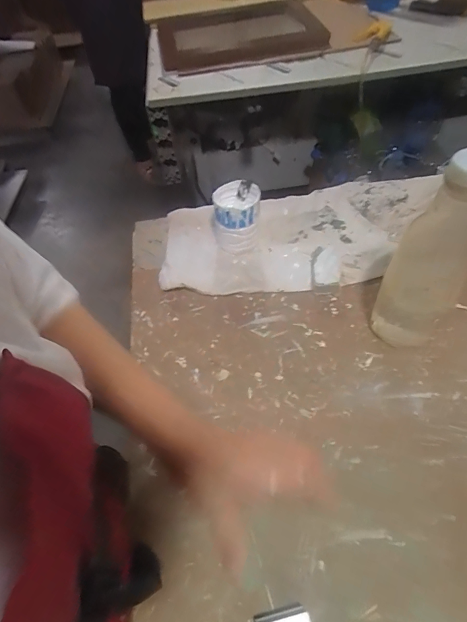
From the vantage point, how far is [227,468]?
0.306m

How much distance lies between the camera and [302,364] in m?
0.456

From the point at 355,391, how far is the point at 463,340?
0.152 metres

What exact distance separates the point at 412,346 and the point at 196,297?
0.283m

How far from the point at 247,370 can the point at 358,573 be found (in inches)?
8.71

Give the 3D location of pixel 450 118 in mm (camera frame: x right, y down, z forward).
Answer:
(833, -739, 1463)

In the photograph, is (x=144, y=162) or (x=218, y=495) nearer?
(x=218, y=495)

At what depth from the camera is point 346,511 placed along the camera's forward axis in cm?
35.7

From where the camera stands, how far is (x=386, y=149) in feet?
4.453

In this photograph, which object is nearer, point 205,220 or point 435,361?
point 435,361

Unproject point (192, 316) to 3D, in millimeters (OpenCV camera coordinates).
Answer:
(-55, 8, 518)

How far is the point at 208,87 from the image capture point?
3.602 feet

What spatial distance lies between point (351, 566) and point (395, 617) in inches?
1.75

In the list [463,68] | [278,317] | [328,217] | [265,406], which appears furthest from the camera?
[463,68]

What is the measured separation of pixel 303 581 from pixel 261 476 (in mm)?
114

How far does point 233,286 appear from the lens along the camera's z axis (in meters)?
0.531

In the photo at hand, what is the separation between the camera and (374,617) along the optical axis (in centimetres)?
31.0

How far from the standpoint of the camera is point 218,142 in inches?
64.00

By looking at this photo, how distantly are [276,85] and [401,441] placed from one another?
1039 mm

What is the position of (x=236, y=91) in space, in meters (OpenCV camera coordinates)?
(0.009, -0.630, 1.090)

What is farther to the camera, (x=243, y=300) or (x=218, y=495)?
(x=243, y=300)

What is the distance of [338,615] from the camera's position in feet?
1.025

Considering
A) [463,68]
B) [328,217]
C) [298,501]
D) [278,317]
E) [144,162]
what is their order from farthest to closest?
[144,162], [463,68], [328,217], [278,317], [298,501]
